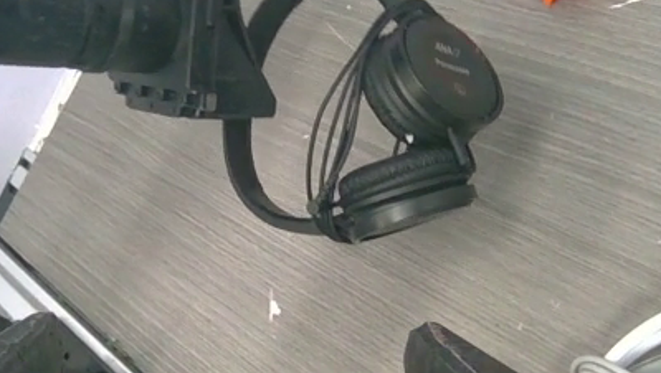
Operator: For this image, determine the depth of the surface at [423, 12]. Measure in cm.
Robot: 37.5
Operator: Is the surface at [294, 309] or the surface at [359, 236] the nearer one?
Robot: surface at [359, 236]
Operator: Is the surface at [61, 51] in excess of 42 cm from the lens?
Robot: No.
Operator: depth from camera for the surface at [379, 7]
Measure in cm.
Robot: 53.4
Operator: How much farther away does the surface at [575, 321] sit than the surface at [630, 344] in cm?
Robot: 5.6
Operator: Estimate, in the real 3D scene, the distance from the surface at [379, 7] to the surface at [575, 321]. Measure in cm.
Robot: 26.0
Operator: how far away is the surface at [359, 236] from the surface at [630, 344]
Measure in cm.
Robot: 13.8
